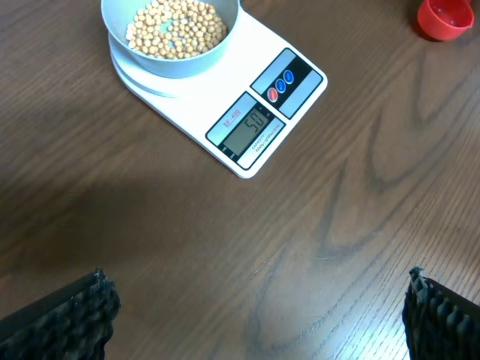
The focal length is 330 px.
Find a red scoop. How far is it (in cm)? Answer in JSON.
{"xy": [444, 17], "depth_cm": 41.5}
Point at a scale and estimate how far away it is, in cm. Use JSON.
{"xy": [261, 110], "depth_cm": 34.0}
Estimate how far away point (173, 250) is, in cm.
30.9
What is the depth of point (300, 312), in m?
0.31
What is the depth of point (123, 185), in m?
0.32
